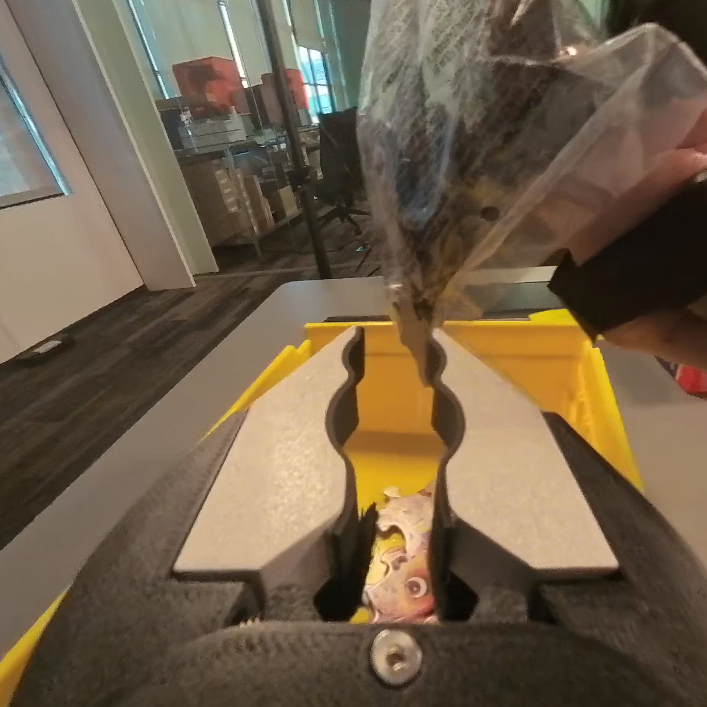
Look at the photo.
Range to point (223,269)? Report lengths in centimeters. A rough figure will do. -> It's roughly 363 cm from the lens.
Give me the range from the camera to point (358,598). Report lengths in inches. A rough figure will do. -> Roughly 9 in.
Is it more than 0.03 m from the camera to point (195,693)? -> Yes.
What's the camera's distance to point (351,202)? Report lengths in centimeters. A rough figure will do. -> The depth is 387 cm.
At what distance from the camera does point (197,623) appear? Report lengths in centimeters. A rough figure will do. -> That's 6 cm.
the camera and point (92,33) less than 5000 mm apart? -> Yes.
